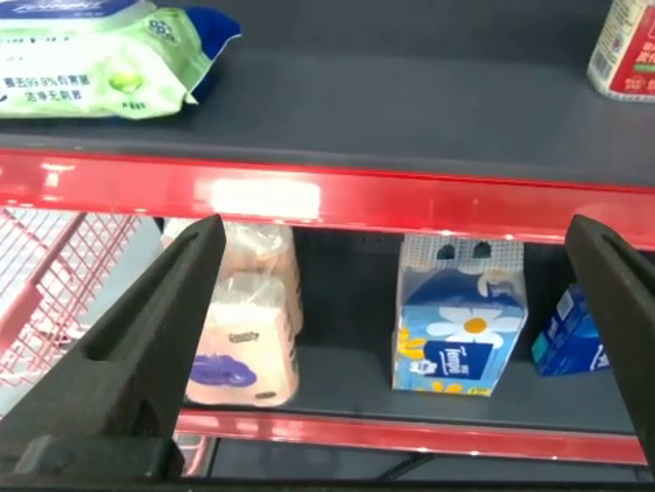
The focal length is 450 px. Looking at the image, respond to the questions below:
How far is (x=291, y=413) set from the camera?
0.599 m

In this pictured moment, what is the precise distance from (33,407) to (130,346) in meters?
0.018

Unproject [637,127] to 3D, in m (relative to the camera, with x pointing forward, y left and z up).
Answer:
(0.296, -0.215, 0.082)

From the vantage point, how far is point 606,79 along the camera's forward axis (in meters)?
0.318

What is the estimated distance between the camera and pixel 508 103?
0.320 metres

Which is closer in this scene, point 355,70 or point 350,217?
point 350,217

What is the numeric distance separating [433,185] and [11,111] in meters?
0.274

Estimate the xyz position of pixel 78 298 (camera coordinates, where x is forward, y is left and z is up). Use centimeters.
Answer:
(59.5, 31.4, -6.7)

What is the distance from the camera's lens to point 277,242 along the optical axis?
543 mm

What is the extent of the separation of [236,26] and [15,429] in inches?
14.25

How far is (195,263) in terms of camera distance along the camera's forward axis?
11.0 cm

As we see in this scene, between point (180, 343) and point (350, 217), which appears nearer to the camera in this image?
point (180, 343)

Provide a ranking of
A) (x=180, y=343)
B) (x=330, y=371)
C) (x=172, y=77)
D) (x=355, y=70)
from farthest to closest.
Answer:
(x=330, y=371), (x=355, y=70), (x=172, y=77), (x=180, y=343)

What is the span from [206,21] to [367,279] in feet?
1.545

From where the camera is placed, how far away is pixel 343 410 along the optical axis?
594mm

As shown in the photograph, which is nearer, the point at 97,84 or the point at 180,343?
the point at 180,343

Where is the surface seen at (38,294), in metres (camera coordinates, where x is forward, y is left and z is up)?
(0.518, 0.315, -0.053)

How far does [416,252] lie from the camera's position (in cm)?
46.9

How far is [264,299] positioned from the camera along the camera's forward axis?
0.488 meters

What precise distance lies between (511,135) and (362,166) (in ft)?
0.342

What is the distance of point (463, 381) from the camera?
0.563m

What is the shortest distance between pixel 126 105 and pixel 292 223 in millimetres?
131

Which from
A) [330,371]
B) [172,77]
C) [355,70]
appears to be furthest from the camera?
[330,371]
